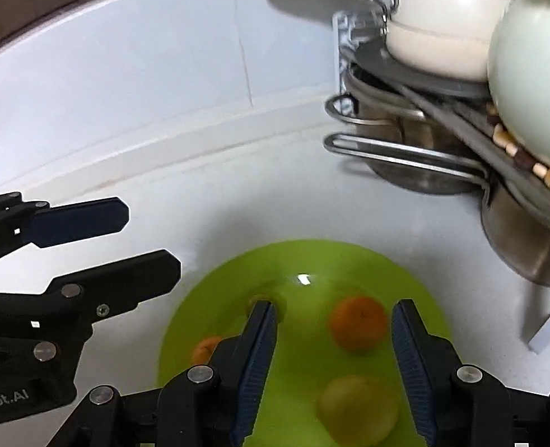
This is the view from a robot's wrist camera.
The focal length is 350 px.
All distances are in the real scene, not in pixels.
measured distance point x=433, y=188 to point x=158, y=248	0.305 m.
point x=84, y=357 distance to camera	0.275 m.
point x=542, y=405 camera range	0.056 m.
